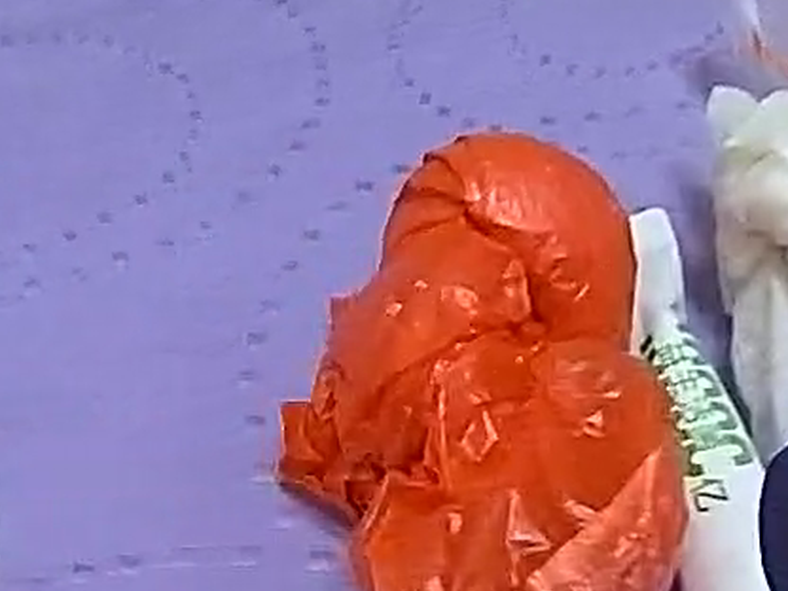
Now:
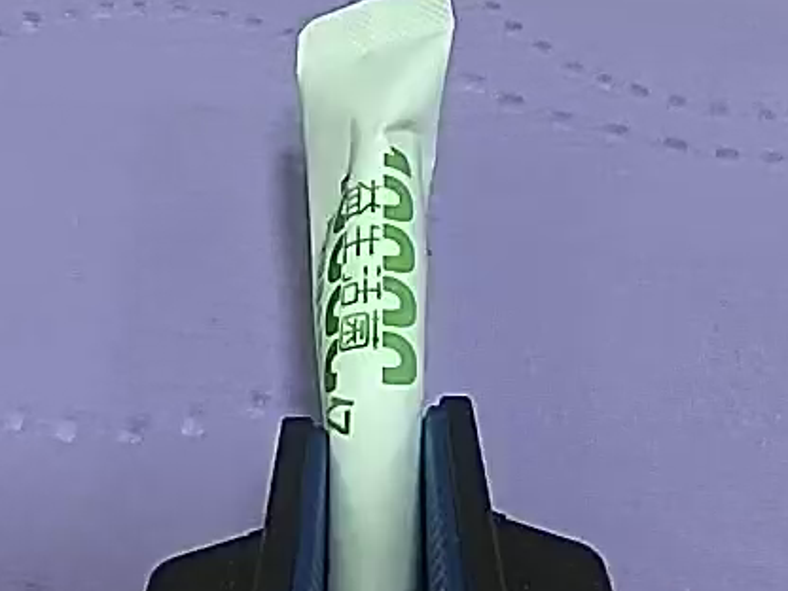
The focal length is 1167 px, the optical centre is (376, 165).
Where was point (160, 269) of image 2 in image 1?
out of view
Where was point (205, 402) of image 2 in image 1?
out of view
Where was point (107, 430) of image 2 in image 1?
out of view
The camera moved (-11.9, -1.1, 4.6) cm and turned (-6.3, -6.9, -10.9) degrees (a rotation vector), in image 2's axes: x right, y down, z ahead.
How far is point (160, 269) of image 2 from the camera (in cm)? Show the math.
Same point in image 1: out of view, so can't triangulate
Depth ≈ 17.3 cm
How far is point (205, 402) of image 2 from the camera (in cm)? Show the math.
Same point in image 1: out of view, so can't triangulate
Depth ≈ 15.7 cm
